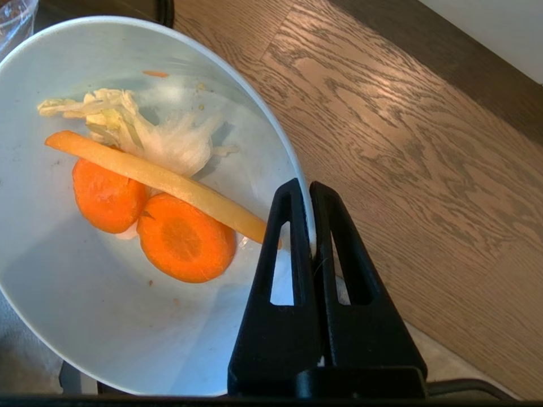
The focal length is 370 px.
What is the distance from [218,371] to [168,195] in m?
0.07

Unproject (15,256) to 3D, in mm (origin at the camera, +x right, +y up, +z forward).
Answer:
(-97, -20, 139)

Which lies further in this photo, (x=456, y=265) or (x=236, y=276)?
(x=456, y=265)

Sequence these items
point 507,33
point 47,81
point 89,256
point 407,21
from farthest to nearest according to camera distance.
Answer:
point 407,21
point 507,33
point 89,256
point 47,81

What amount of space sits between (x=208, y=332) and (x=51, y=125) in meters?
0.10

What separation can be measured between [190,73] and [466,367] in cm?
91.9

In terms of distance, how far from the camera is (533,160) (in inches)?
26.91

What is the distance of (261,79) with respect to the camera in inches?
27.89

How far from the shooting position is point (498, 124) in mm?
676

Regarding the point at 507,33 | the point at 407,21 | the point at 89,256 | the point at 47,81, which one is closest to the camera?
the point at 47,81

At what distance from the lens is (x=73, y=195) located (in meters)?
0.16

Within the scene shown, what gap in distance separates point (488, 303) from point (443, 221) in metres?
0.21

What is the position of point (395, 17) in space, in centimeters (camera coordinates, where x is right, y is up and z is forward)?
(22.5, 33.6, 65.4)

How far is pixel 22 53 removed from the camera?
0.360 ft

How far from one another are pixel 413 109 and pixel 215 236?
0.64 metres

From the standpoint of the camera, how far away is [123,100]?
0.458ft

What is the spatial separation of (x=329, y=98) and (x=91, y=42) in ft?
2.07

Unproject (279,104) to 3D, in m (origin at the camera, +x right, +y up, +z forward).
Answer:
(0.017, 0.193, 0.714)

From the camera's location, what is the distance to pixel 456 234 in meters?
0.74

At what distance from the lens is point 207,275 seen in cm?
15.9

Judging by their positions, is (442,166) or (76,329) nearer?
(76,329)

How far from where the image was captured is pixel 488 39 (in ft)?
1.67

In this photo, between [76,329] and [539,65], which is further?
[539,65]
